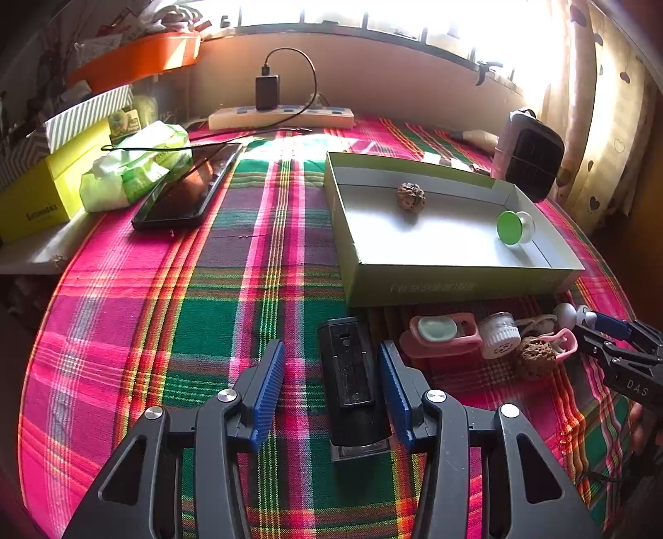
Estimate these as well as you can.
Question: depth check: the spot at column 507, row 412 beyond the spot at column 460, row 98? (yes/no)
Answer: no

Question: Quick one: how much further out is the spot at column 535, row 161 than the spot at column 414, row 332? Round it.
Answer: The spot at column 535, row 161 sits 0.13 meters further back.

Question: the depth at the spot at column 202, row 437? Round it.
Answer: I'd estimate 0.06 meters.

Question: Work out how far the spot at column 244, row 457 is from the camera's viewpoint. Round it.
Answer: Its depth is about 0.09 meters.

Question: How far off is the spot at column 295, row 396 from whoever took this picture? Round it.
Answer: The spot at column 295, row 396 sits about 0.11 meters away.

Question: How far is the spot at column 535, row 161 from the spot at column 414, row 332? Round it.
Answer: Roughly 0.35 meters in a straight line.

Question: how far apart the spot at column 244, row 457 and the spot at column 202, row 437
Round it.
Answer: Roughly 0.05 meters.

